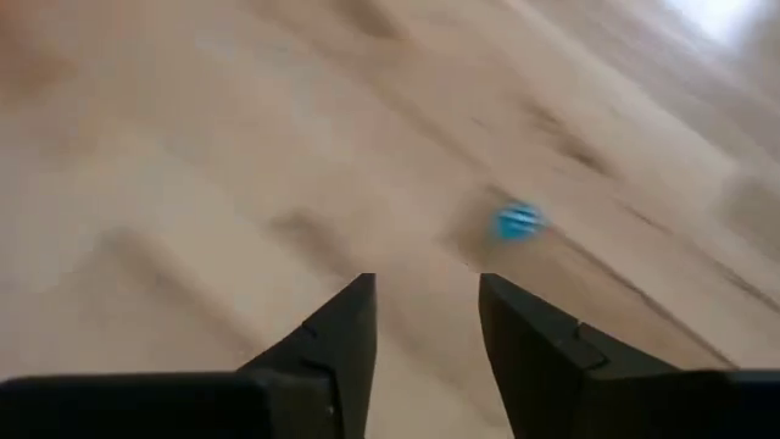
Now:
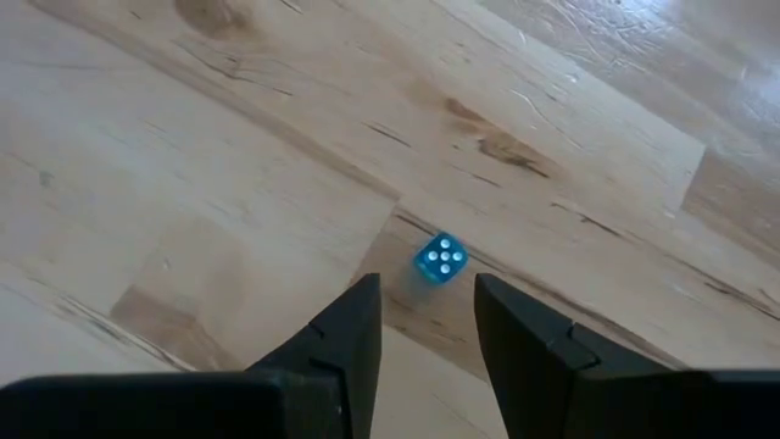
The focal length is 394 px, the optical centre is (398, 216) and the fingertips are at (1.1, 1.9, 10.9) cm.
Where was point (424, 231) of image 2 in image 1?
[505, 198]
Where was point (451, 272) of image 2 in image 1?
[523, 231]
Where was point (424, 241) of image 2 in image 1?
[504, 205]
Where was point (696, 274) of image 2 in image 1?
[720, 269]
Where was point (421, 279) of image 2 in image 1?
[497, 234]
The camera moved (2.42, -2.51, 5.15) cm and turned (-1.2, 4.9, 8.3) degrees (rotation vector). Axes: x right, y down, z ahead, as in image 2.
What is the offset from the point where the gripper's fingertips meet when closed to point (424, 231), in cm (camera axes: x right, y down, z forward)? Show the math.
Same point in image 1: (505, 198)
Lens distortion: small
With the camera's turn undone = (505, 198) rotated by (1.2, -4.9, -8.3) degrees = (466, 178)
Disparity in y = 178 − 231 = -53 px
Pixels from centre = 178 − 216 = -38 px
Depth = (focal length × move down − pixels from centre × move ahead) ÷ disparity = (394 × (-2.51) − (-38) × 5.15) ÷ (-53) = (-988.94 − (-195.7)) ÷ (-53) = -793.24 ÷ (-53) = 15.0 cm
Right of the camera = (x − centre x) × depth ÷ focal length = (424 − 398) × 15.0 ÷ 394 = 1.0 cm
Down from the camera = (y − centre y) × depth ÷ focal length = (231 − 216) × 15.0 ÷ 394 = 0.6 cm
From the fingertips = (right, down, depth) − fingertips = (1.0, 0.6, 15.0) − (1.1, 1.9, 10.9) = (-0.1, -1.3, 4.1) cm
Between the fingers? no
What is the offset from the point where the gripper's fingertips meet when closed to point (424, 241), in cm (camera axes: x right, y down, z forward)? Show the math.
Same point in image 1: (504, 205)
Lens distortion: small
With the camera's turn undone = (504, 205) rotated by (1.2, -4.9, -8.3) degrees = (466, 185)
Disparity in y = 185 − 241 = -56 px
Pixels from centre = 185 − 216 = -31 px
Depth = (focal length × move down − pixels from centre × move ahead) ÷ disparity = (394 × (-2.51) − (-31) × 5.15) ÷ (-56) = (-988.94 − (-159.65)) ÷ (-56) = -829.29 ÷ (-56) = 14.8 cm
Right of the camera = (x − centre x) × depth ÷ focal length = (424 − 398) × 14.8 ÷ 394 = 1.0 cm
Down from the camera = (y − centre y) × depth ÷ focal length = (241 − 216) × 14.8 ÷ 394 = 0.9 cm
From the fingertips = (right, down, depth) − fingertips = (1.0, 0.9, 14.8) − (1.1, 1.9, 10.9) = (-0.1, -1.0, 3.9) cm
Between the fingers? no
